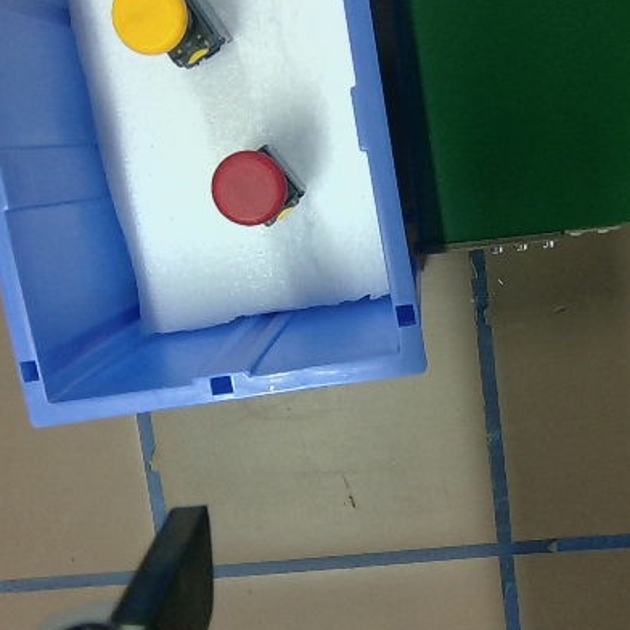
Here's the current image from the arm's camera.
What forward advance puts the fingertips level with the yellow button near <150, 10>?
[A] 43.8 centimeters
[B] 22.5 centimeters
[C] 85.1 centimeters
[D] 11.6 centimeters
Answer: [B] 22.5 centimeters
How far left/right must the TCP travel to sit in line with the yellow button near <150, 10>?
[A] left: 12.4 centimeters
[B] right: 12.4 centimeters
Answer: [A] left: 12.4 centimeters
